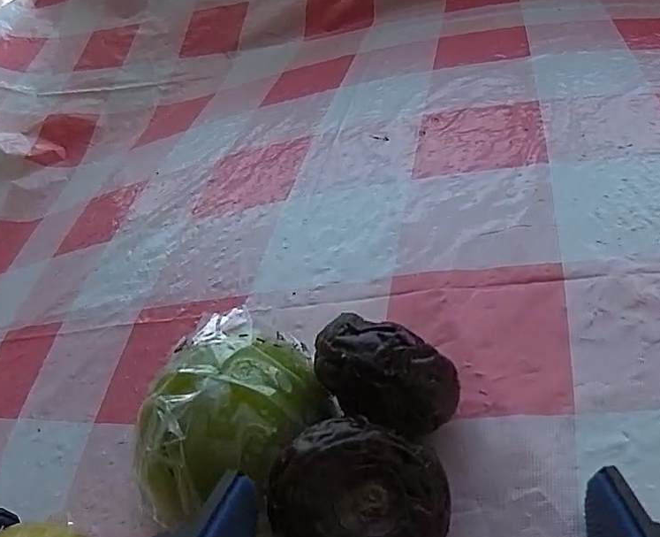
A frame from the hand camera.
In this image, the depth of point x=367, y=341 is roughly 4.8 in.
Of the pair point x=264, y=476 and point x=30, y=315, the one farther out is point x=30, y=315.
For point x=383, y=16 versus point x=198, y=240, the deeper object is point x=383, y=16.
